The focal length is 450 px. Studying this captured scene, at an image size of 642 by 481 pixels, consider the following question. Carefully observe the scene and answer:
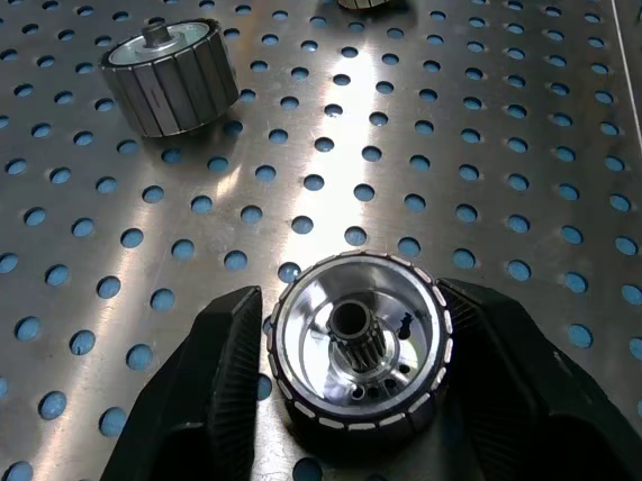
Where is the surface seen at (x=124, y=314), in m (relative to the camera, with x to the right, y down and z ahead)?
(-0.051, 0.019, 0.114)

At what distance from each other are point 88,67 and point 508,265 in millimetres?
167

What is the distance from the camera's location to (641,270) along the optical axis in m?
0.121

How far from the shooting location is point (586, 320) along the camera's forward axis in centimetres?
11.3

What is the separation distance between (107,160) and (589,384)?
0.461 ft

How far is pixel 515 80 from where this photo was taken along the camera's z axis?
0.535 ft

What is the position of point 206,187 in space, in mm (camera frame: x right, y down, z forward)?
(-35, -17, 136)

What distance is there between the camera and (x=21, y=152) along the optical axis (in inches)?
5.59

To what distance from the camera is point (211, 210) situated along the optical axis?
13.2cm

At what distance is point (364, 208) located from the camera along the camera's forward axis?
13.2 cm

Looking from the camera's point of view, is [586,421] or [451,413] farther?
[451,413]

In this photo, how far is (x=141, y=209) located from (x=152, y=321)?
0.120 feet

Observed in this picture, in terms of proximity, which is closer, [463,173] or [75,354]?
[75,354]

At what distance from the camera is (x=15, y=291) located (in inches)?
4.54

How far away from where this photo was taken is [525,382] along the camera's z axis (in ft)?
0.218

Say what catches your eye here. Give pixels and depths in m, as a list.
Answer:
- metal roller [359, 347]: 0.086 m

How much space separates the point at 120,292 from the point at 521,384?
0.320 feet

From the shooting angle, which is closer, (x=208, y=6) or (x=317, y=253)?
(x=317, y=253)
